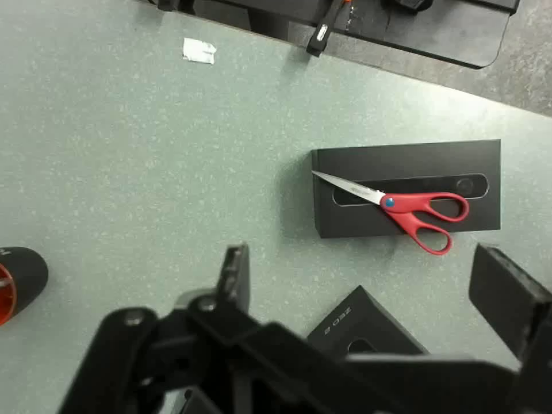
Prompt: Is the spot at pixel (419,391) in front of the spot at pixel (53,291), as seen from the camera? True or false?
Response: true

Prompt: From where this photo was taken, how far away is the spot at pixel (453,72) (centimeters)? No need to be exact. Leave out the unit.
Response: 136

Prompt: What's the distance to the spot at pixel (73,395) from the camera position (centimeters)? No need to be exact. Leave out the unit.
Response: 8

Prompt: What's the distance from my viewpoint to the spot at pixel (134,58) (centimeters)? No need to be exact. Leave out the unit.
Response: 53

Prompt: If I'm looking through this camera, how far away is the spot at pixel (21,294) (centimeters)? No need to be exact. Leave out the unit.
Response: 48

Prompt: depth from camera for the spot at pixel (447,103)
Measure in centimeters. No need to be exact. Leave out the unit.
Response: 53

